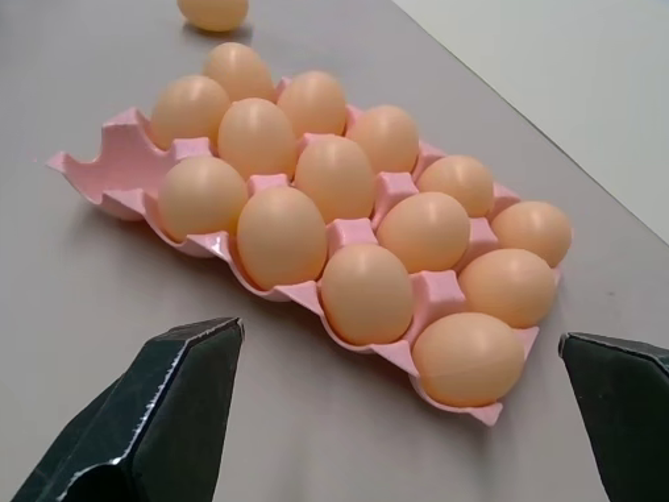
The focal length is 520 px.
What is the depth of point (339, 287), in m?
0.21
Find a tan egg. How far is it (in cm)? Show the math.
Pixel: (469, 356)
Opposite edges: (414, 359), (524, 359)
Size in pixels = 524 − 414 = 110 px
Actual size ≈ 4.6 cm
Depth = focal length × actual size / size in pixels = 520 × 4.6 / 110 = 21.7 cm
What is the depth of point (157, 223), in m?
0.23
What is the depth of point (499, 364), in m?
0.21
